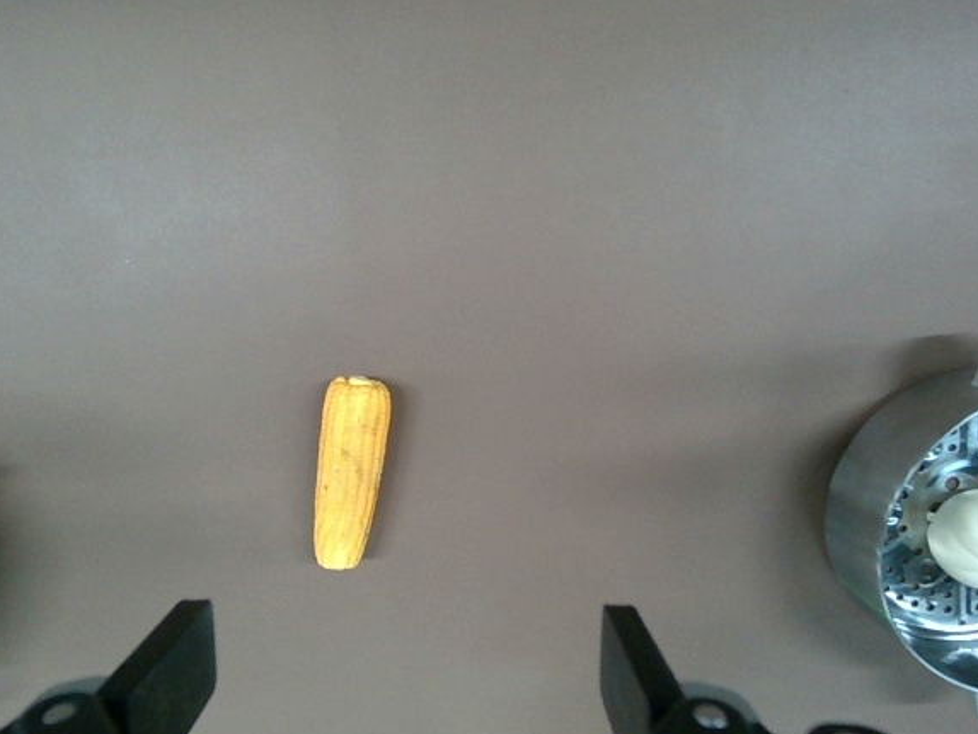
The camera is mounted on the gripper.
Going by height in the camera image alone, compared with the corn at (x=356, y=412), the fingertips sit lower.
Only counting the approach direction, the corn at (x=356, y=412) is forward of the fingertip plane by 0.328m.
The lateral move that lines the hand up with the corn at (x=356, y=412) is 0.060m left.
